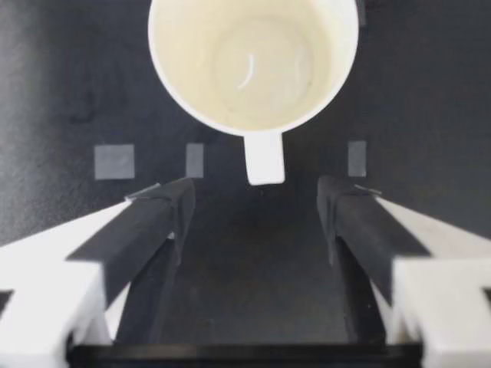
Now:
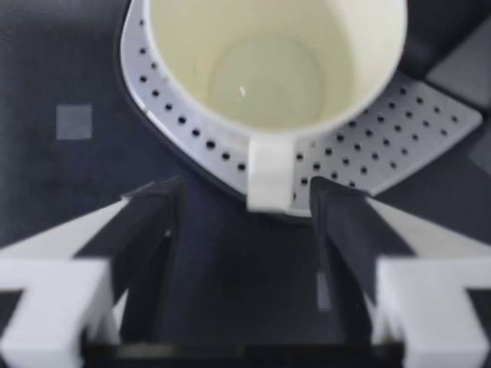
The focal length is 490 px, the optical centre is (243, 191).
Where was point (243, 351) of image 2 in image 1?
on the gripper
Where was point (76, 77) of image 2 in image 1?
out of view
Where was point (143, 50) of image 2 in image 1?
out of view
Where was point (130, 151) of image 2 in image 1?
out of view
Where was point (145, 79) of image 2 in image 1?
out of view
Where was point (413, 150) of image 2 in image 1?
out of view
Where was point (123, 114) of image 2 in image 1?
out of view
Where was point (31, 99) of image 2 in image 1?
out of view
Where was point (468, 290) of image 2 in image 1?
on the gripper
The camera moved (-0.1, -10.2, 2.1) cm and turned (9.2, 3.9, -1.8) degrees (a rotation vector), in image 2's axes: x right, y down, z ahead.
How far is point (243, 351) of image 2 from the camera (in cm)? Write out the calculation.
In image 1: it moves with the camera, so can't triangulate
Depth ≈ 6.2 cm
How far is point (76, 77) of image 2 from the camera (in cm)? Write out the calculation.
In image 1: out of view, so can't triangulate
Depth ≈ 26.6 cm
